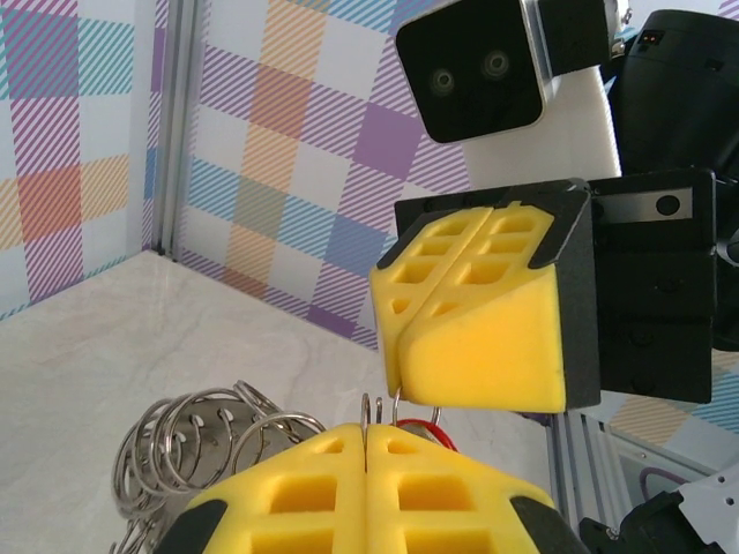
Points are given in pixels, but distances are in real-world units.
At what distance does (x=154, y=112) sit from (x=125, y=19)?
0.456 feet

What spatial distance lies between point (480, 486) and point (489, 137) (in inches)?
5.09

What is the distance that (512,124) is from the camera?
0.470ft

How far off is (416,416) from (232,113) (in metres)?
0.534

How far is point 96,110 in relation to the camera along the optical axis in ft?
1.944

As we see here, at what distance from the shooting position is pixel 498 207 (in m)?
0.134

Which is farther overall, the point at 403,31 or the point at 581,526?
the point at 581,526

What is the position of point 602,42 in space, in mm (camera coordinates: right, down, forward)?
(68, -67, 128)

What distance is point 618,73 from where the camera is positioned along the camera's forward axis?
193 millimetres

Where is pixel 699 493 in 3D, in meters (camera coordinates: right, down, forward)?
(0.290, 0.185, 0.387)

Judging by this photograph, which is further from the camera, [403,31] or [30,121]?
[30,121]

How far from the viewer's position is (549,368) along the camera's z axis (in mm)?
98

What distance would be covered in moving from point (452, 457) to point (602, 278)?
0.314 ft

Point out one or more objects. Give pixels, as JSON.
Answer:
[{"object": "key", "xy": [435, 433]}]

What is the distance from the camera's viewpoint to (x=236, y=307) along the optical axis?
708 mm

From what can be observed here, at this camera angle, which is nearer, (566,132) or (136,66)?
(566,132)

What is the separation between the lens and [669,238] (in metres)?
0.134

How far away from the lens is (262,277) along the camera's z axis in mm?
814
